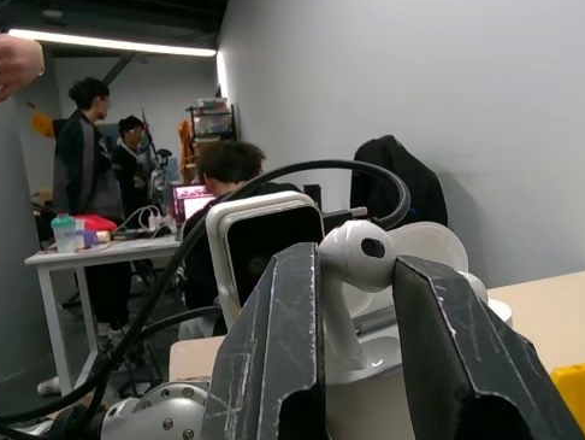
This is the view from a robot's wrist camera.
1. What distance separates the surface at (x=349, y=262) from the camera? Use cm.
~9.7 cm
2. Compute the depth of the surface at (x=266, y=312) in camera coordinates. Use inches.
~2.7 in
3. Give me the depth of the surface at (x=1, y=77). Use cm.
~71.6 cm
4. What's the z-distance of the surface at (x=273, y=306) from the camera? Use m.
~0.070 m
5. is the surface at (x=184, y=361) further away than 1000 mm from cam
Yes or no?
no
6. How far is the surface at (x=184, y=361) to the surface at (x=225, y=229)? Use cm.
~55.9 cm
